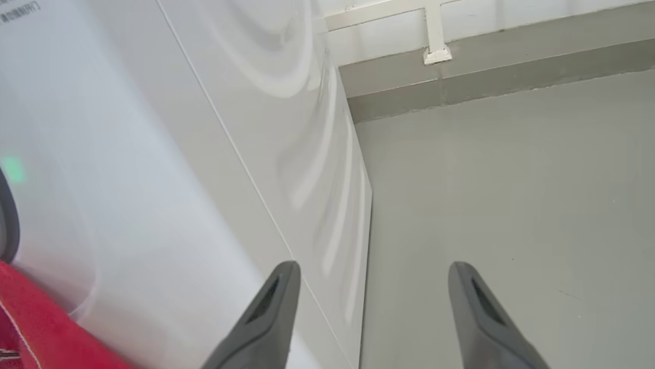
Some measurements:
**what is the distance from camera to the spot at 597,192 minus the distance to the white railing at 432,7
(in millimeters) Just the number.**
-434

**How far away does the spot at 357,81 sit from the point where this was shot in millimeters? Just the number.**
1179

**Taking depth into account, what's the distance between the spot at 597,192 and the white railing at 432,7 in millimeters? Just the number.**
673

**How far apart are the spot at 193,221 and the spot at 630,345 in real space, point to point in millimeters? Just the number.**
504

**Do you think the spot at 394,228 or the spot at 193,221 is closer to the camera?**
spot at 193,221

